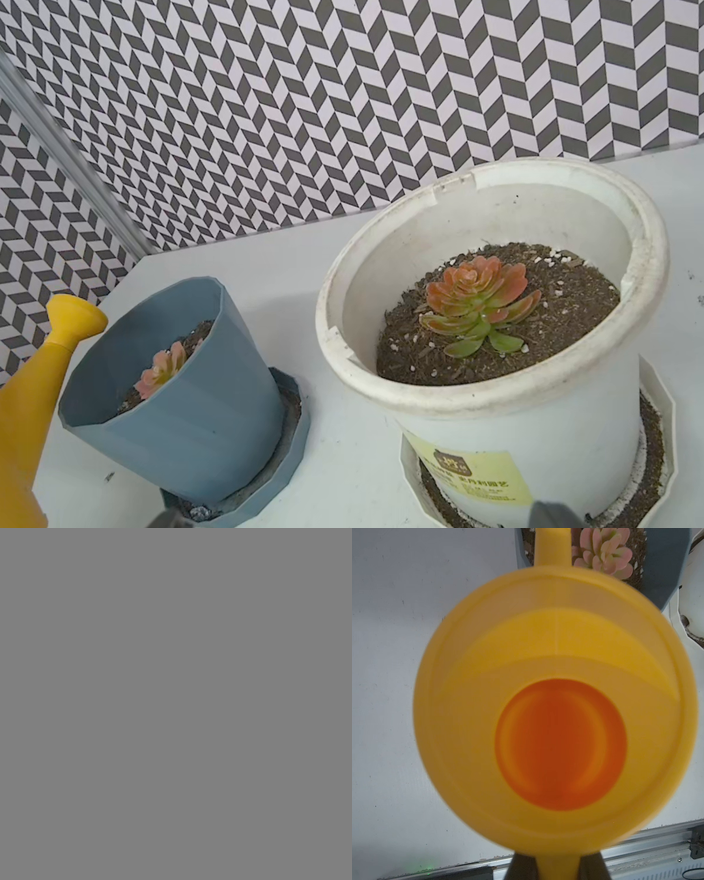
- The gripper needs to line up with the orange-green succulent at x=478, y=303; what side-to-side move does that take?
- Just about 3.1 inches to the right.
- Tell me the distance between the camera and the orange-green succulent at x=478, y=303.
- Roughly 9.5 inches.
